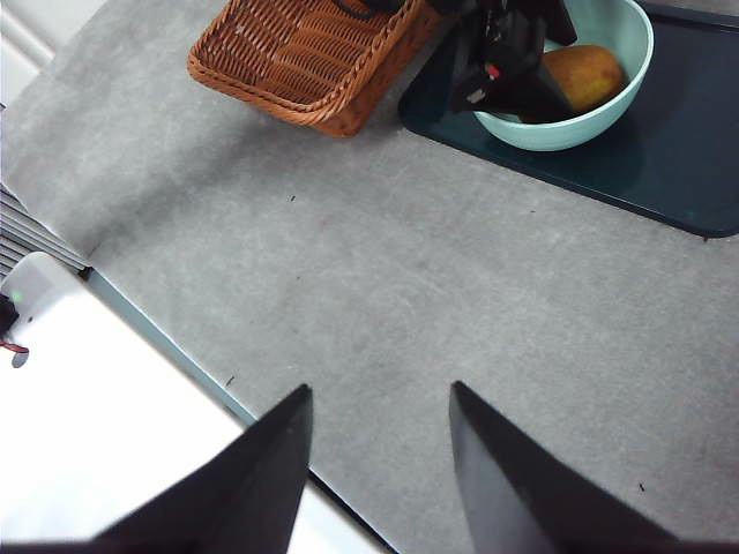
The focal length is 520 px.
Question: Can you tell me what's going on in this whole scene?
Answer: A grey tabletop fills most of the view, seen at a tilt, with its middle left empty. Near the top, a black robotic hand is at a pale green bowl that sits on a dark tray and holds a brownish-yellow, rounded item, while a brown wicker basket stands to the left. Two blurry dark gripper fingers poke in from the bottom, and a white surface lies beyond the table's edge at the lower left.

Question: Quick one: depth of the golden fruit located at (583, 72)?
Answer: 334mm

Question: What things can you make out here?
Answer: I can see a brown woven basket, a pale green bowl with a brownish-yellow item in it, a dark tray, a black robotic hand, a grey tabletop and two dark gripper fingers at the bottom edge.

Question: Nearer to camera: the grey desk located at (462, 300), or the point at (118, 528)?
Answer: The point at (118, 528)

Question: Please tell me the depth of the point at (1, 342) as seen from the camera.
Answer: 475mm

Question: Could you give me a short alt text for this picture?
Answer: A black robotic hand reaches into a bowl holding a brownish-yellow item on a grey tabletop, beside a woven basket.

